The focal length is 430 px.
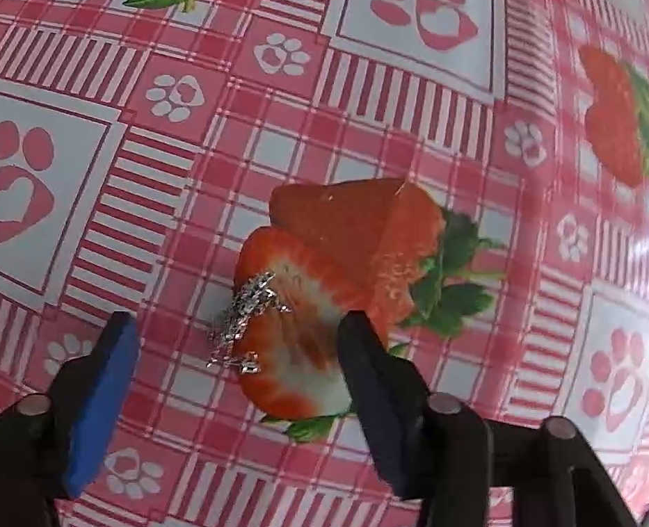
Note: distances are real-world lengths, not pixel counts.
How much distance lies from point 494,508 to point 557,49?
0.195 meters

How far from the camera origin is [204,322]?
0.124m

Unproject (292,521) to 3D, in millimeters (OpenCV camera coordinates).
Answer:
(-6, 85, 123)

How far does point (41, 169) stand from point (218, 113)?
6.4cm

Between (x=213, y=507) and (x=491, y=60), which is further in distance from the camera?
(x=491, y=60)

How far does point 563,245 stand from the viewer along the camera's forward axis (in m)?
0.149

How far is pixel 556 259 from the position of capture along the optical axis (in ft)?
0.485

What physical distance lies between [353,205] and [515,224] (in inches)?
2.45

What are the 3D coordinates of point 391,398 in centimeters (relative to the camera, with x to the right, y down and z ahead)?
(1.5, 2.8, 8.5)

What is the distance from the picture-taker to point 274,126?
135mm

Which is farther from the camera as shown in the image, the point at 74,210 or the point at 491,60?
the point at 491,60

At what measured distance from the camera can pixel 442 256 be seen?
0.139 meters

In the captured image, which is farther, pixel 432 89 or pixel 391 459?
pixel 432 89

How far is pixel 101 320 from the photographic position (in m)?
0.118

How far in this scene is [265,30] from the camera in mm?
138

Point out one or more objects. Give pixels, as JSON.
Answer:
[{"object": "crumpled silver chain", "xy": [240, 309]}]

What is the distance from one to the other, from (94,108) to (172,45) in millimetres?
36

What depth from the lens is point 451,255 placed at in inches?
5.51
